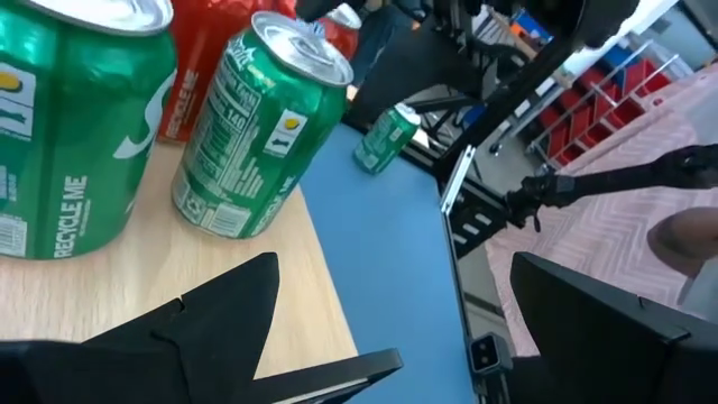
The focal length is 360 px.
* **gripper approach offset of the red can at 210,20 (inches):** 5
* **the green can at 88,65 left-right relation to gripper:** left
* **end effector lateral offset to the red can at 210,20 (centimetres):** left 9
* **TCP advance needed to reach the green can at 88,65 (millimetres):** 21
